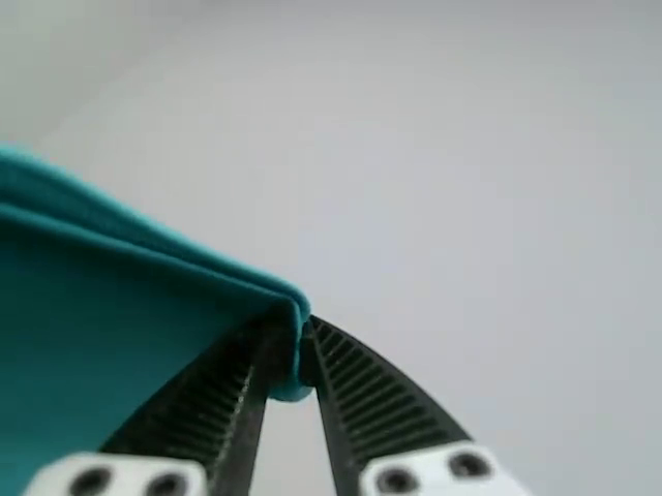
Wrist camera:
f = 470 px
<question>Quick one: depth of the spot at (602,36)? In centimeters, please. Format: JSON</question>
<answer>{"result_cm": 50.3}</answer>
<question>Which lies at a shorter distance from the camera: the spot at (542,267) or the spot at (200,49)? Format: JSON</question>
<answer>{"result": "spot at (542,267)"}</answer>
<question>How far is the spot at (185,47) from where the picture was taken? In centimeters, please. Format: JSON</question>
<answer>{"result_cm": 55.5}</answer>
<question>what depth is the spot at (522,150) at
In centimeters, please. Format: JSON</question>
<answer>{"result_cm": 45.1}</answer>
<question>How far away does the spot at (187,128) sit from the point where this was shot? In centimeters, please. Format: JSON</question>
<answer>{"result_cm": 50.1}</answer>
<question>So how far away from us is the spot at (280,212) in this picture? In centimeters, please. Format: JSON</question>
<answer>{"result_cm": 44.7}</answer>
